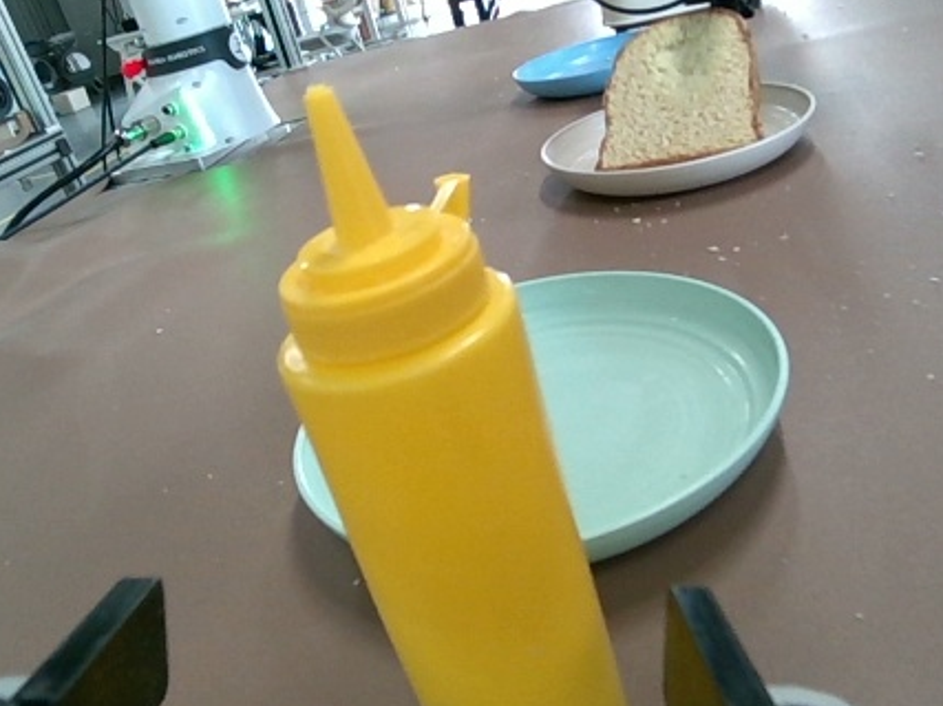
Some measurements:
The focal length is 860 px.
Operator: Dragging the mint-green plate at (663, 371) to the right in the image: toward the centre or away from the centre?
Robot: away from the centre
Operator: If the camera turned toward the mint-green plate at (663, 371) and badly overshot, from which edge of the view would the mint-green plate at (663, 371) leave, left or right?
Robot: left
